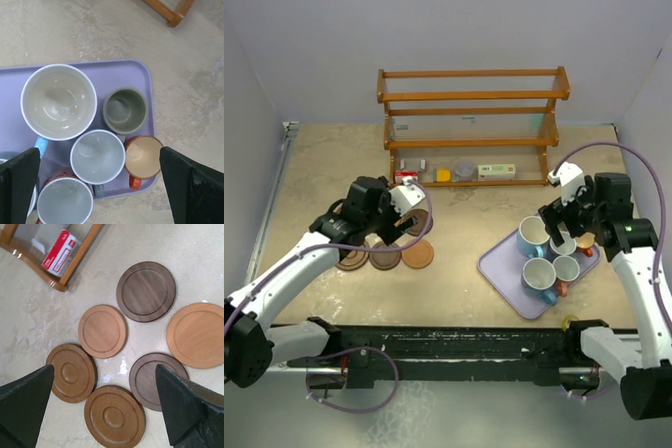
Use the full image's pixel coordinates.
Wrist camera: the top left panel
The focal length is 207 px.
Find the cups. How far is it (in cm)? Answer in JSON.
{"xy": [59, 102], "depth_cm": 31.8}
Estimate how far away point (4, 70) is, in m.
0.30
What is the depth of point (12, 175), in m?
0.10
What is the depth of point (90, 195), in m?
0.26
